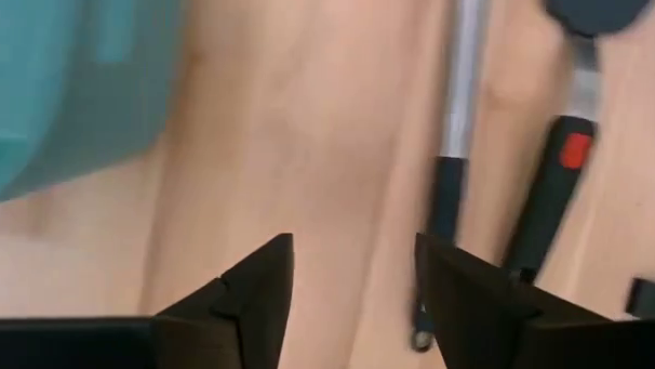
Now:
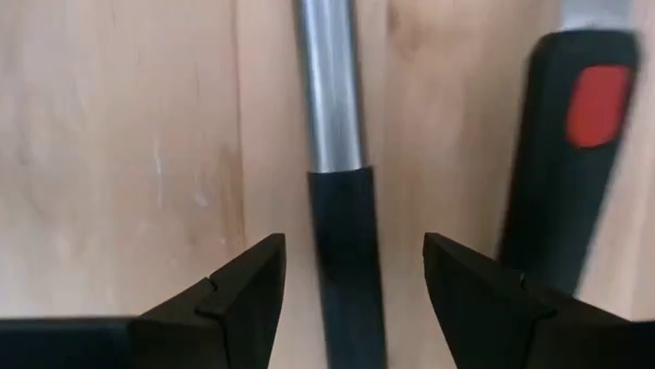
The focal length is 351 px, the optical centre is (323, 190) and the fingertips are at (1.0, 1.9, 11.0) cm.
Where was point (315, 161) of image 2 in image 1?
[441, 149]
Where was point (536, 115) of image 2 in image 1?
[549, 152]
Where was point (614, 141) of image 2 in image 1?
[579, 168]
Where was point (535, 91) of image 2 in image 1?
[550, 141]
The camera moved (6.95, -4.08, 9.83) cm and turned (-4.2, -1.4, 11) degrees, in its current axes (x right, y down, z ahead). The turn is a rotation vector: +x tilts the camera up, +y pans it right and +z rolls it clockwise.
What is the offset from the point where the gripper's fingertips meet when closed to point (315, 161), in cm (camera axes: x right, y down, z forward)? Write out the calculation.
Match in image 1: (441, 149)
Lens distortion: small
Without the rotation = (441, 149) rotated by (4.2, 1.4, -11) degrees = (440, 99)
Parallax in x = 440 - 315 = 125 px
Pixels from centre = 440 - 323 = 117 px
Depth = (focal length * move right - pixels from centre * move ahead) / parallax = (351 * 6.95 - 117 * 9.83) / 125 = (2439.45 - 1150.11) / 125 = 1289.34 / 125 = 10.3 cm
Right of the camera = (x - centre x) * depth / focal length = (315 - 323) * 10.3 / 351 = -0.2 cm
Down from the camera = (y - centre y) * depth / focal length = (161 - 190) * 10.3 / 351 = -0.9 cm
Offset = (right, down, depth) - fingertips = (-0.2, -0.9, 10.3) - (1.0, 1.9, 11.0) = (-1.2, -2.8, -0.7) cm
Between the fingers? no
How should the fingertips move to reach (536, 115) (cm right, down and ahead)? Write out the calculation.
Match in image 1: (549, 152)
Lens distortion: small
Without the rotation = (549, 152) rotated by (4.2, 1.4, -11) degrees = (551, 80)
Parallax in y = 80 - 115 = -35 px
Pixels from centre = 80 - 190 = -110 px
Depth = (focal length * move down - pixels from centre * move ahead) / parallax = (351 * (-4.08) - (-110) * 9.83) / (-35) = (-1432.08 - (-1081.3)) / (-35) = -350.78 / (-35) = 10.0 cm
Right of the camera = (x - centre x) * depth / focal length = (536 - 323) * 10.0 / 351 = 6.1 cm
Down from the camera = (y - centre y) * depth / focal length = (115 - 190) * 10.0 / 351 = -2.1 cm
Offset = (right, down, depth) - fingertips = (6.1, -2.1, 10.0) - (1.0, 1.9, 11.0) = (5.1, -4.0, -1.0) cm
Between the fingers? no
